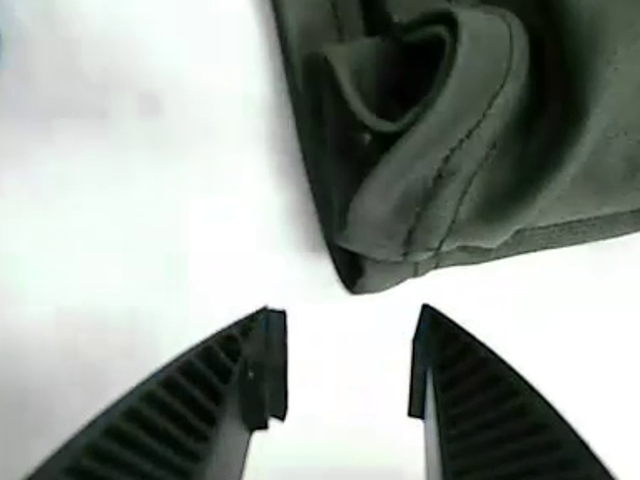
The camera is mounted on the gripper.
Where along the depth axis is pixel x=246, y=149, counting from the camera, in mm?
Approximately 175 mm.
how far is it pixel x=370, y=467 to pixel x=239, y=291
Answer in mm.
Approximately 63 mm.
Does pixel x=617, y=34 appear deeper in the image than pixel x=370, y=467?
No.
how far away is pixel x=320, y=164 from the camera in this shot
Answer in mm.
Approximately 171 mm.
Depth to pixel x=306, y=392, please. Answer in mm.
Approximately 199 mm.
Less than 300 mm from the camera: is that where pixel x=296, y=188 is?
Yes.
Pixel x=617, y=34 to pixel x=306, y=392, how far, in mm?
Approximately 114 mm.
